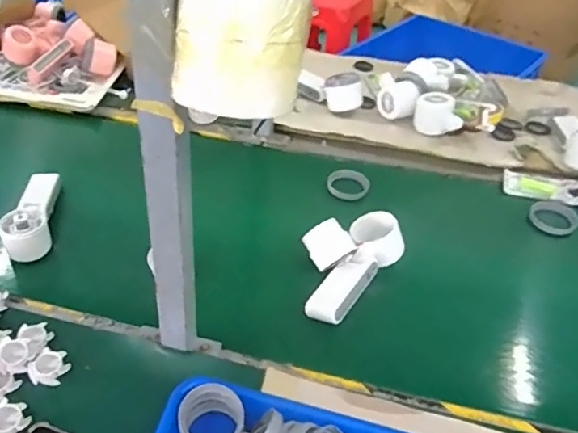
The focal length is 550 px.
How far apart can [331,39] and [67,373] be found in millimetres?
2262

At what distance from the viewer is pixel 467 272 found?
87.4 cm

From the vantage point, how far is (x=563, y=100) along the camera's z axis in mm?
1165

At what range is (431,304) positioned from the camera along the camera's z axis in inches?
34.53

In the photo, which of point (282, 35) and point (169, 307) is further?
point (169, 307)

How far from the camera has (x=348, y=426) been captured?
20.18 inches

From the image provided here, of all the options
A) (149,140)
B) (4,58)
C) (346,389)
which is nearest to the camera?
(149,140)

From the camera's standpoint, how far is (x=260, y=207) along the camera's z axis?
0.897 m

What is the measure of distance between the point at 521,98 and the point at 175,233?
37.72 inches

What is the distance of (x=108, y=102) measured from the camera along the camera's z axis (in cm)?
100.2

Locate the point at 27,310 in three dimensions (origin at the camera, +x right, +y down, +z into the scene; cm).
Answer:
(-30.6, 11.0, 60.2)

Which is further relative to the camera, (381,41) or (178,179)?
(381,41)

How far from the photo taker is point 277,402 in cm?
52.3

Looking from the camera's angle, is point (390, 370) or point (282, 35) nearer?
point (282, 35)

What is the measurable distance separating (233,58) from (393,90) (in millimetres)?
726

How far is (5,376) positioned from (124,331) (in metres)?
0.133

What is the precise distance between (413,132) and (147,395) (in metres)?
0.664

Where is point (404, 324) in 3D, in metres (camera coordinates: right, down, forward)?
(0.177, 0.170, 0.882)

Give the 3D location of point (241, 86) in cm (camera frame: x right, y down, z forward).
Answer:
(-3.0, -7.9, 33.3)

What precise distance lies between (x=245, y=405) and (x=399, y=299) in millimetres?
437

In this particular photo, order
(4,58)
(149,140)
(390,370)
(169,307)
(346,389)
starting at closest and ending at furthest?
(149,140), (169,307), (346,389), (390,370), (4,58)

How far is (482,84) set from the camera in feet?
3.627

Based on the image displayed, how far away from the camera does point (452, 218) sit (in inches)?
35.39
